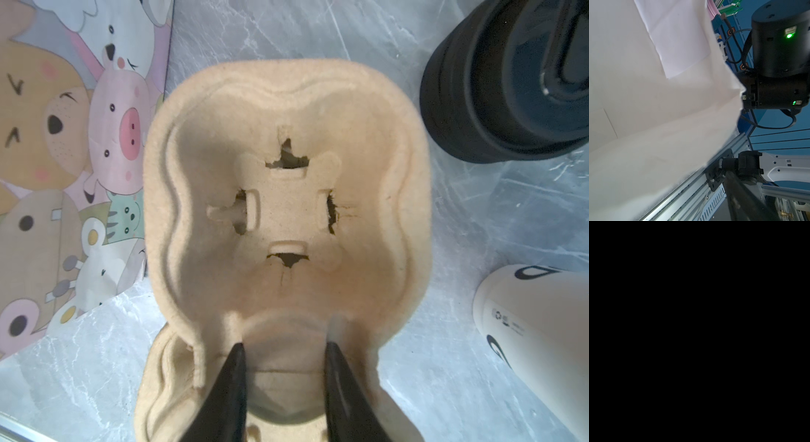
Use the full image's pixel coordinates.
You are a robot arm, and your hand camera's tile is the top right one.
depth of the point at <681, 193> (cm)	34.5
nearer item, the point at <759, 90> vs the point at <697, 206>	point at <759, 90>
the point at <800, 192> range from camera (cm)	67.4
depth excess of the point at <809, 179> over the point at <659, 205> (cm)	6.5
